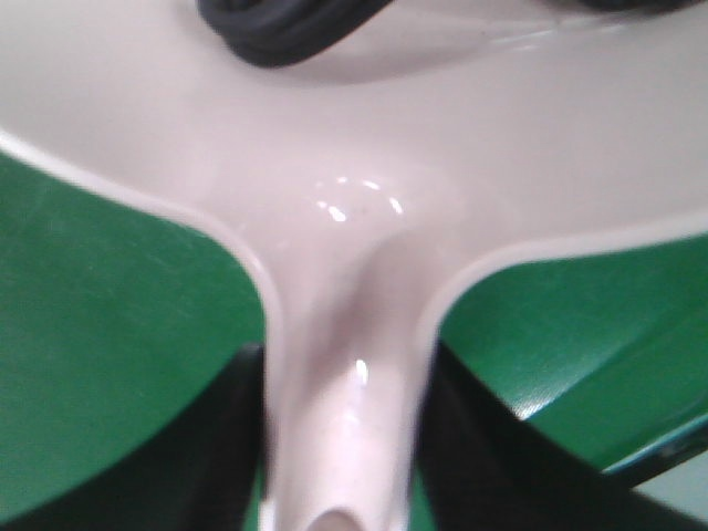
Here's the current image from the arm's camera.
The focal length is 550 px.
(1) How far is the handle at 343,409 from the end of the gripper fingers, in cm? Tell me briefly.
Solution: From the end effector fingertips to the handle at 343,409 it is 1.5 centimeters.
